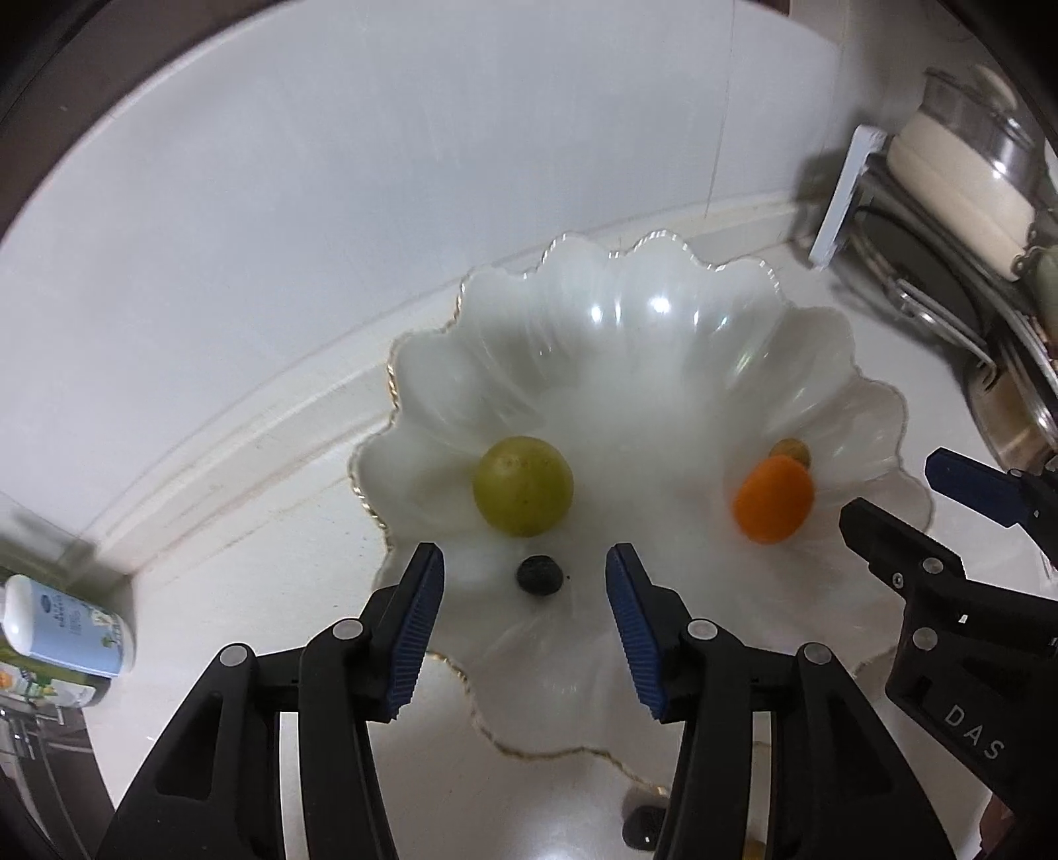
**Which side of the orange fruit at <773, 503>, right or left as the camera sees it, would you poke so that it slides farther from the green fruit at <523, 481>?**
Left

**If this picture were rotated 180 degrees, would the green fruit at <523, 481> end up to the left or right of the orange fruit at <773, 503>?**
Right

